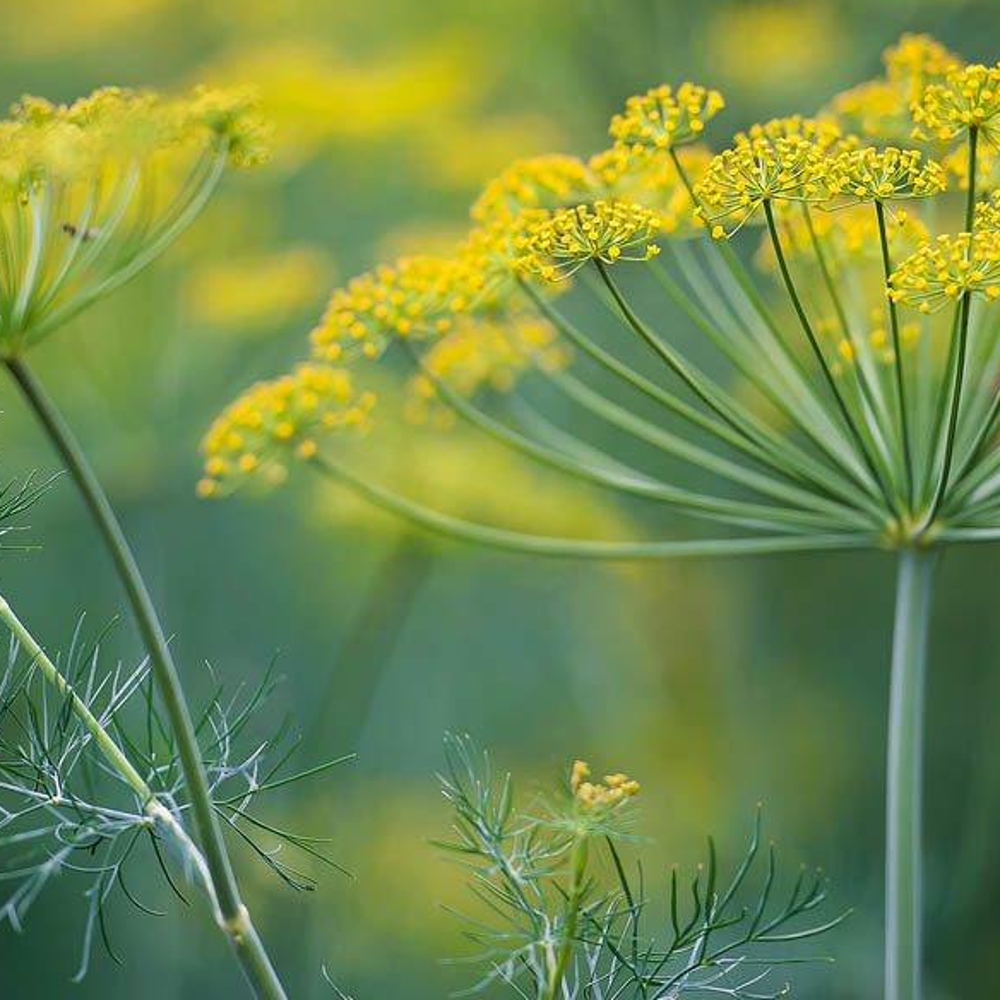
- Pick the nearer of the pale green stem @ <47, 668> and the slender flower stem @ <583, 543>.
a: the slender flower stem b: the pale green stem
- b
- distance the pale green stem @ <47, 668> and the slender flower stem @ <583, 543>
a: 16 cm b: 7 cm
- b
